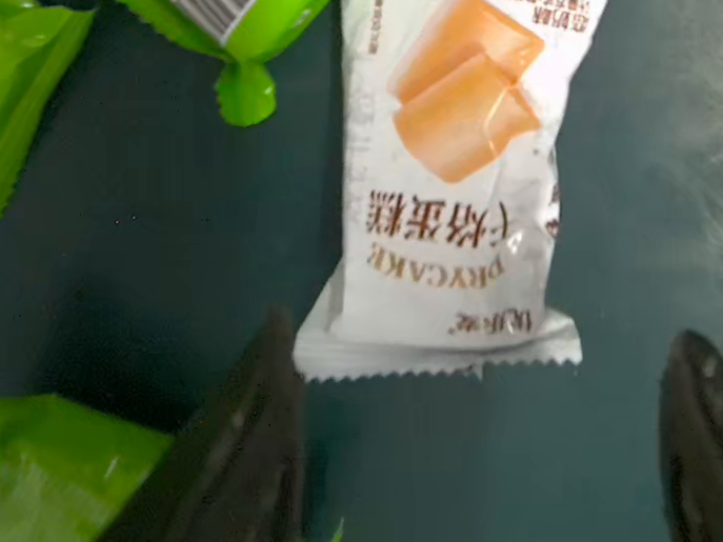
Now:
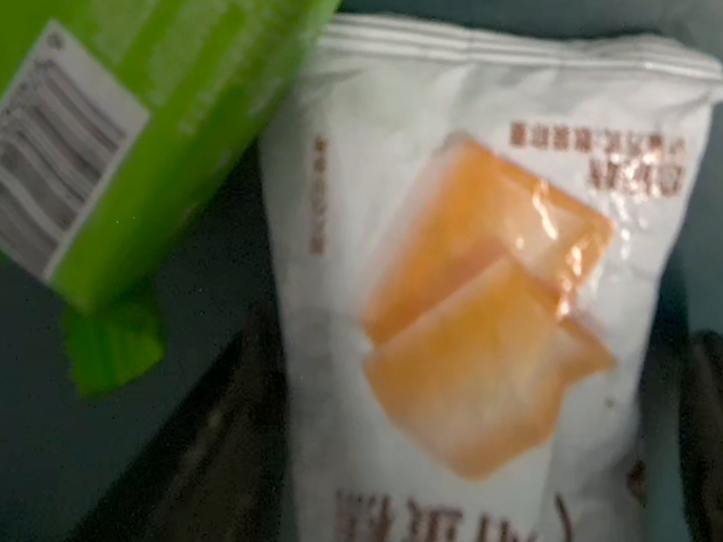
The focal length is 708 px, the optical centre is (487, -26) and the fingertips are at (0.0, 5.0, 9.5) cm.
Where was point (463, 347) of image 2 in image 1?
[453, 104]
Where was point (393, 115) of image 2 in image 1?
out of view
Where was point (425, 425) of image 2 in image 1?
[427, 151]
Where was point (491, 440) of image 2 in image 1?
[465, 158]
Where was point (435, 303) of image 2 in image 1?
[439, 78]
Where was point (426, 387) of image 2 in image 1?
[430, 128]
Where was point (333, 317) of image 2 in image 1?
[378, 90]
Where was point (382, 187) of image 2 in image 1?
[415, 15]
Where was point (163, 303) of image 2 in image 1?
[278, 79]
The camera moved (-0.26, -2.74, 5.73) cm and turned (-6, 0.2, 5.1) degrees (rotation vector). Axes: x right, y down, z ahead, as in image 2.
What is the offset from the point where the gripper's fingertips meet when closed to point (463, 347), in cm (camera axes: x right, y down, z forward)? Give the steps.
In image 1: (453, 104)
Lens distortion: small
Without the rotation = (453, 104) rotated by (6, -0.2, -5.1) degrees = (459, 31)
Shift in y = 31 − 347 = -316 px
Pixels from centre = 31 − (-26) = 57 px
Depth = (focal length × move down − pixels from centre × move ahead) / shift = (708 × (-2.74) − 57 × 5.73) / (-316) = (-1939.92 − 326.61) / (-316) = -2266.53 / (-316) = 7.2 cm
Right of the camera ≈ -0.2 cm
Down from the camera ≈ 3.6 cm
From the fingertips = (right, down, depth) − fingertips = (-0.2, 3.6, 7.2) − (0.0, 5.0, 9.5) = (-0.2, -1.4, -2.3) cm
Between the fingers? no
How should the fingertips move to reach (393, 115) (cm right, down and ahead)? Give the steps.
In image 1: out of view, so can't triangulate
Estimated depth ≈ 7.8 cm
Right of the camera = (x − centre x) × depth / focal length = (393 − 487) × 7.8 / 708 = -1.0 cm
Down from the camera = (y − centre y) × depth / focal length = (115 − (-26)) × 7.8 / 708 = 1.6 cm
From the fingertips = (right, down, depth) − fingertips = (-1.0, 1.6, 7.8) − (0.0, 5.0, 9.5) = (-1.0, -3.4, -1.7) cm
Between the fingers? no
